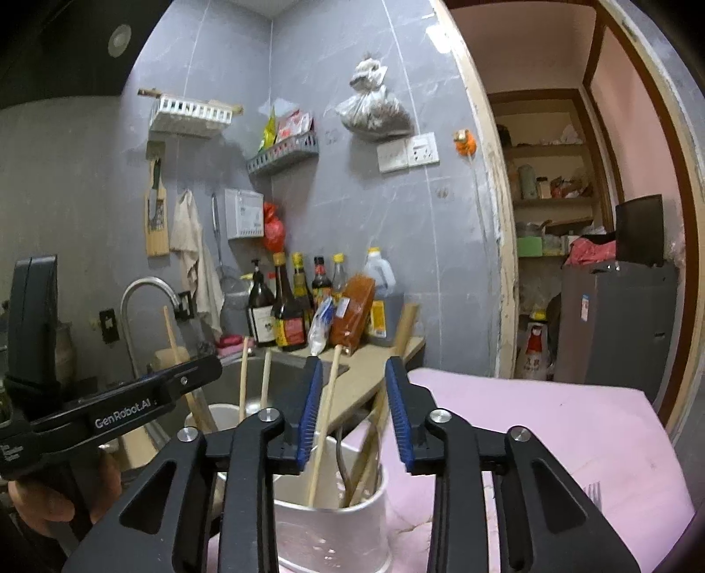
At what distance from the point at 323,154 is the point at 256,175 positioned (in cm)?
27.3

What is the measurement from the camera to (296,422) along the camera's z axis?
0.076m

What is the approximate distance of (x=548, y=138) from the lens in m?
1.298

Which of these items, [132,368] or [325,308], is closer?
[132,368]

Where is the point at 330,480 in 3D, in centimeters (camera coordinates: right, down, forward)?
(-1.4, 14.2, 17.2)

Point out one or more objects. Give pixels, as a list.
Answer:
- dark wire handle (339, 454)
- round white cup (335, 533)
- fork (593, 492)

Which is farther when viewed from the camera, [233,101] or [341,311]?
[233,101]

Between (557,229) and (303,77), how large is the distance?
67.44 inches

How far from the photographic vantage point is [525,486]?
4.4 cm

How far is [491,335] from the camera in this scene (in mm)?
624

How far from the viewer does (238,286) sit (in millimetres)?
837

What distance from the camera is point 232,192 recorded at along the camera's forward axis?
2.515 ft

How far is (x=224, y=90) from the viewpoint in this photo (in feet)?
2.345

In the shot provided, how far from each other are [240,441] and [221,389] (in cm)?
68.3

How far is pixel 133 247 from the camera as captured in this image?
1.792 ft

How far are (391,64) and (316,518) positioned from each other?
0.973 metres

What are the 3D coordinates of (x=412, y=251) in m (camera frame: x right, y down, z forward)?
(0.166, -0.113, 0.704)

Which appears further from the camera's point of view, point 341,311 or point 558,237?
point 558,237
